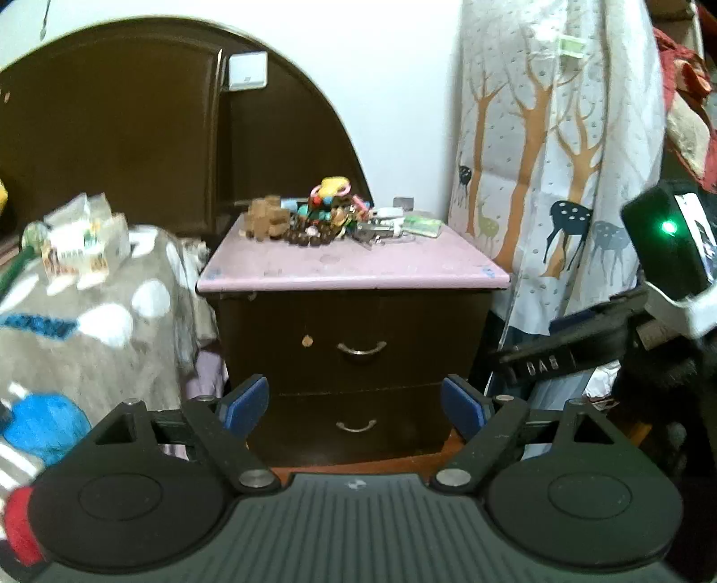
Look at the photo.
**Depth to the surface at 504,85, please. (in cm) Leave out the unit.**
43.4

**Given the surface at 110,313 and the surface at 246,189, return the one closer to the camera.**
surface at 110,313

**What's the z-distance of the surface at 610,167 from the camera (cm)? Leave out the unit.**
35.2

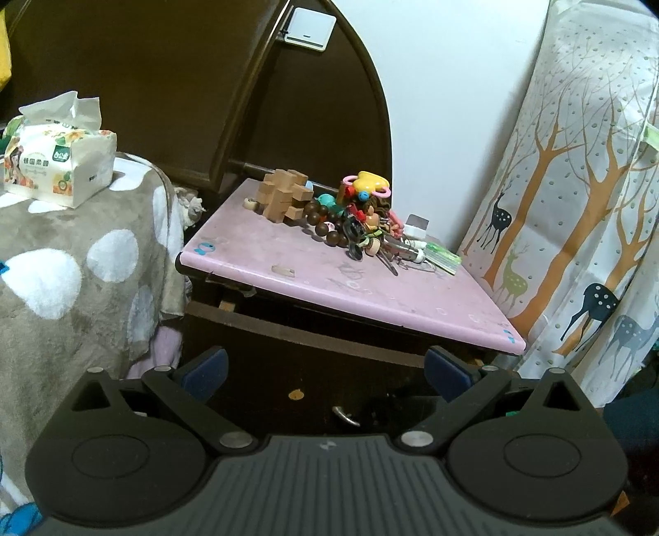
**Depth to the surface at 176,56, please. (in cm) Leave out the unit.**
35.7

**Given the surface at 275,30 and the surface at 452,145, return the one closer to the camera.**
surface at 275,30

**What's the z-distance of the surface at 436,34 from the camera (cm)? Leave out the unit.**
47.5

